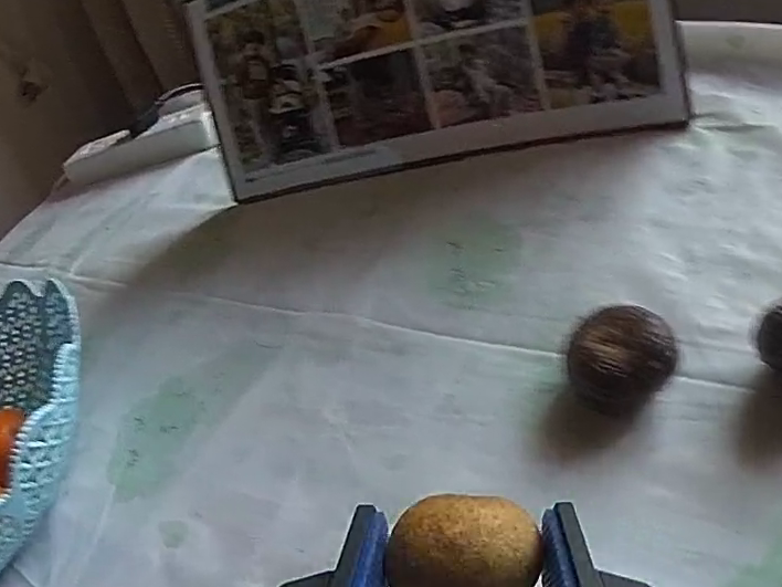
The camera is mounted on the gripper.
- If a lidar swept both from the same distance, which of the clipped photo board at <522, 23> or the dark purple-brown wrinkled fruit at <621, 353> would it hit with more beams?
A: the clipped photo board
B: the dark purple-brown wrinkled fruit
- A
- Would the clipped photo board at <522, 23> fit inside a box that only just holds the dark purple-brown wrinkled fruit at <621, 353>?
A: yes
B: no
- B
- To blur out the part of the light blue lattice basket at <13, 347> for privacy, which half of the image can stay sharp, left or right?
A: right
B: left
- A
